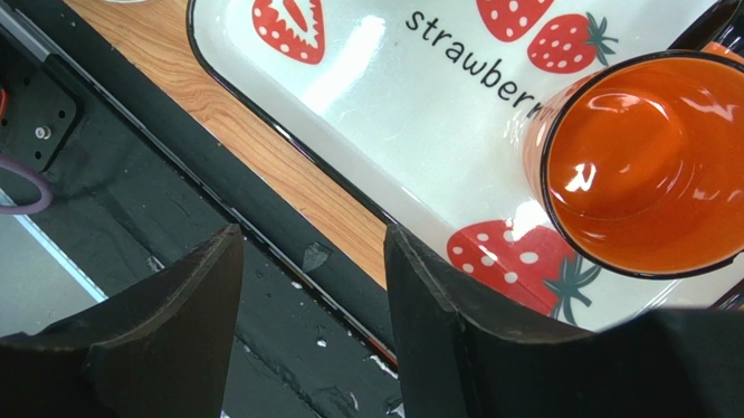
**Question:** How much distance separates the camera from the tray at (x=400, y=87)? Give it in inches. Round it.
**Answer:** From where the picture was taken, the tray is about 12 inches away.

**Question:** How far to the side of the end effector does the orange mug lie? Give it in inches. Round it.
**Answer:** Relative to the jaws, the side-to-side position of the orange mug is 7 inches right.

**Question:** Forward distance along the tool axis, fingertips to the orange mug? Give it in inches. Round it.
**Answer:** Looking down the gripper's axis, the fingertips are behind the orange mug by 4 inches.

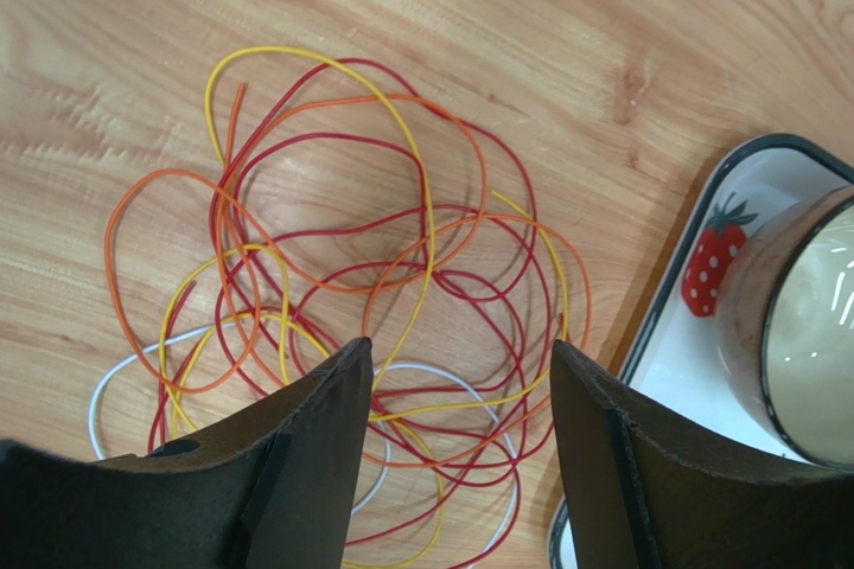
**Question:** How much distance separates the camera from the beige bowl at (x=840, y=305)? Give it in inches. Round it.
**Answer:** From where the picture was taken, the beige bowl is about 11 inches away.

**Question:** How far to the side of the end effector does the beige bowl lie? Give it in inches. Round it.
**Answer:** Relative to the jaws, the side-to-side position of the beige bowl is 8 inches right.

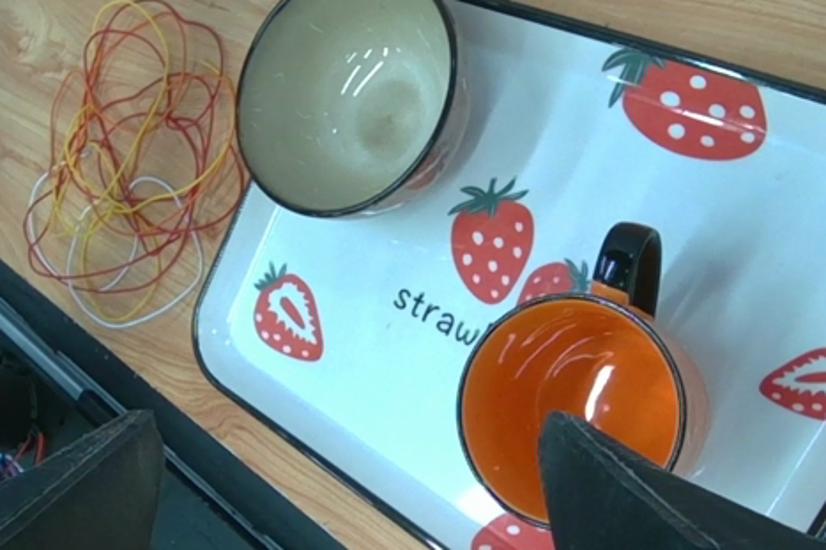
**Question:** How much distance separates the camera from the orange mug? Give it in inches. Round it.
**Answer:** From where the picture was taken, the orange mug is about 14 inches away.

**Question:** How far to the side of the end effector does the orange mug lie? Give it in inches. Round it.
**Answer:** Relative to the jaws, the side-to-side position of the orange mug is 4 inches right.

